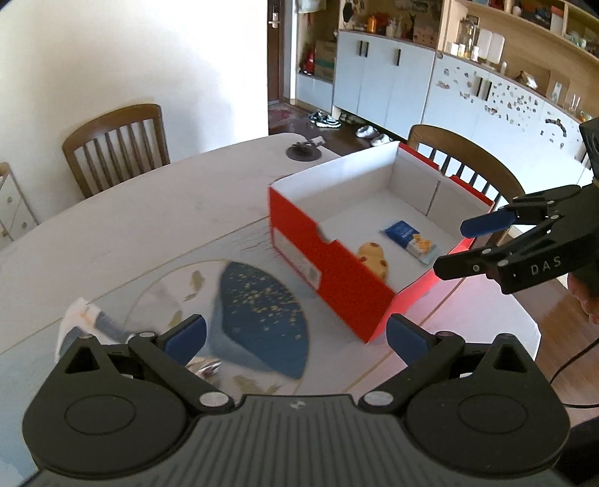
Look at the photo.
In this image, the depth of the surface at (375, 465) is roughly 38 millimeters.
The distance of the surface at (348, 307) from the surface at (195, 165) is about 473 millimeters.
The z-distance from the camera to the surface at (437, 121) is 1716 millimeters.
